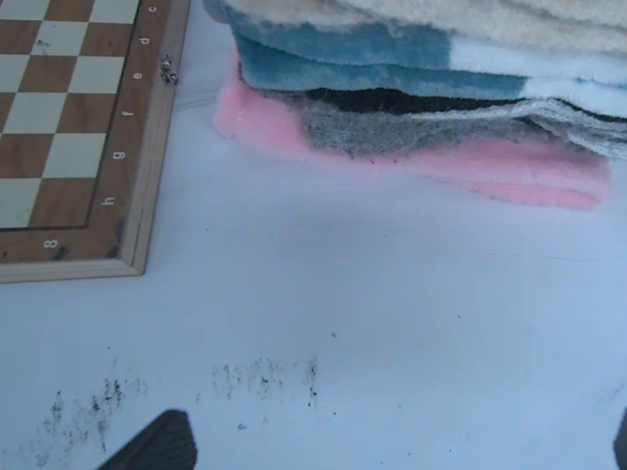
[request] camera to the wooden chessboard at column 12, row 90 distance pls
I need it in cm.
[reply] 28.0 cm
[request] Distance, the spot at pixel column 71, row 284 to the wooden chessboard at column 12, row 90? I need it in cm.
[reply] 10.7 cm
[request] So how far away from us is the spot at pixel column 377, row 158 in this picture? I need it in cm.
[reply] 24.7 cm
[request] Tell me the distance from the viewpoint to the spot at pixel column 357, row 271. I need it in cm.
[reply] 25.8 cm
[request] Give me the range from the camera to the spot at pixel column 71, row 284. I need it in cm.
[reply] 27.2 cm
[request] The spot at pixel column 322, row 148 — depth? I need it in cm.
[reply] 25.3 cm
